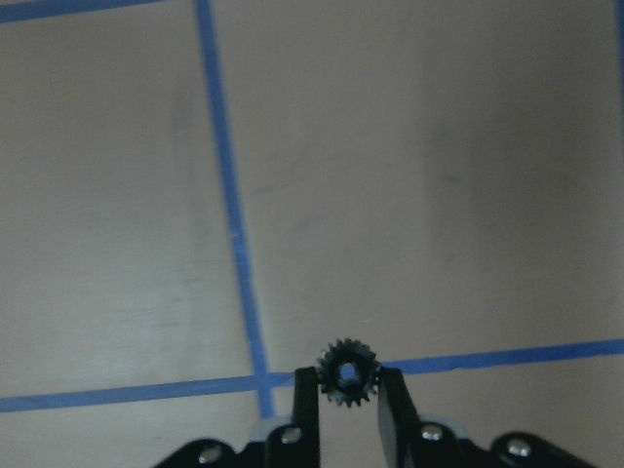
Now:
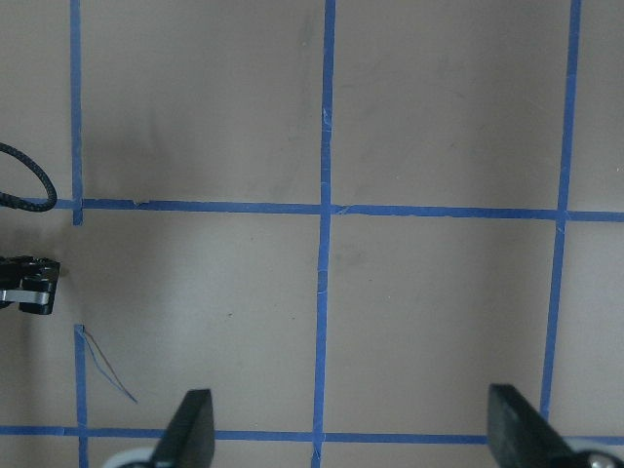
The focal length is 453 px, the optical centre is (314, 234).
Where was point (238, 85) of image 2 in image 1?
[94, 214]
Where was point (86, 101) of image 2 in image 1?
out of view
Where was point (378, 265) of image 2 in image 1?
[358, 453]
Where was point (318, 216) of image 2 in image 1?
[254, 393]
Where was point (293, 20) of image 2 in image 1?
[161, 100]
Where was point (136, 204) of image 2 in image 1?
out of view
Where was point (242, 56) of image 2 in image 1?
[91, 168]
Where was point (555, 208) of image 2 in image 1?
out of view
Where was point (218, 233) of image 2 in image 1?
[108, 435]
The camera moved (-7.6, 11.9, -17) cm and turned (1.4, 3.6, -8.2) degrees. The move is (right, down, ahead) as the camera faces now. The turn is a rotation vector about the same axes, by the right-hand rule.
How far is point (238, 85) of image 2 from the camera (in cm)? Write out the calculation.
In image 1: (94, 214)
Lens distortion: small
Corrected for the turn = (94, 214) rotated by (-1.4, -3.6, 8.2) degrees = (63, 190)
Shift in x = 63 - 238 = -175 px
Pixels from centre = 63 - 314 = -251 px
Depth = (focal length · move right - pixels from centre · move ahead) / shift = (453 · (-7.6) - (-251) · (-17)) / (-175) = (-3442.8 - 4267) / (-175) = -7709.8 / (-175) = 44.1 cm
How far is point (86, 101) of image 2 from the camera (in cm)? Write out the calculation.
In image 1: out of view, so can't triangulate
Depth by eye ≈ 44.0 cm
